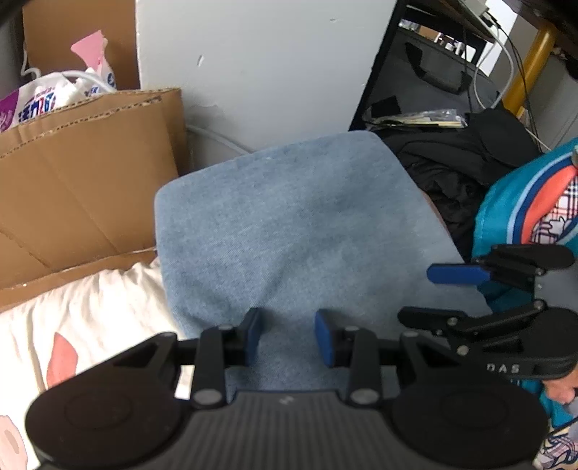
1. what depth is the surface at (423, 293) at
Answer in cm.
About 16.7cm.
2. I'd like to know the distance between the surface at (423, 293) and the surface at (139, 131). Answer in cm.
About 22.2cm.
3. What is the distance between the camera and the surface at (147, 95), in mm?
About 147mm.
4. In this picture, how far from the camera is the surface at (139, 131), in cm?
About 14.6cm.
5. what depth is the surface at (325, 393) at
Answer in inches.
About 2.4in.
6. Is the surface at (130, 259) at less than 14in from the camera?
Yes.
